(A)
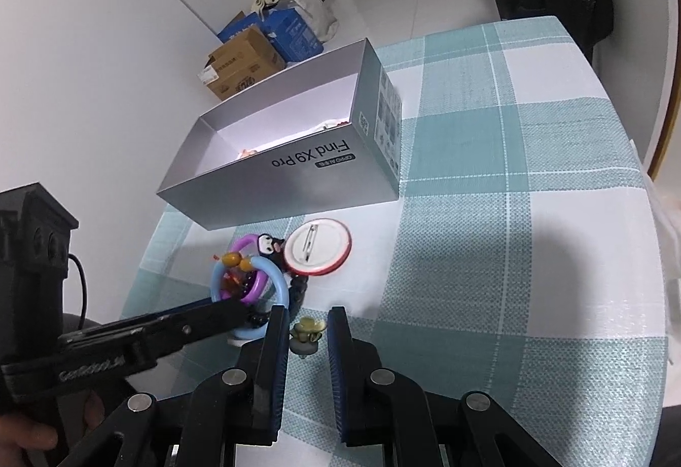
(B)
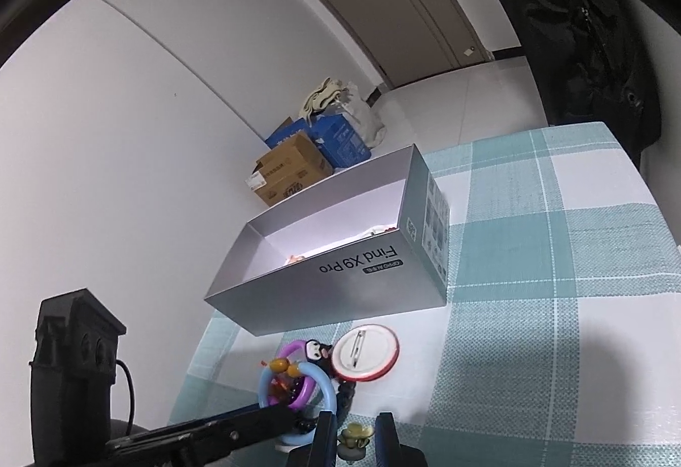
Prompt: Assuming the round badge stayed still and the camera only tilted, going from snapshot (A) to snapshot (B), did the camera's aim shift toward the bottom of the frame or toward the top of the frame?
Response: toward the top of the frame

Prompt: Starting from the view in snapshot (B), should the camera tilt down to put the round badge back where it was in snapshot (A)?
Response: yes

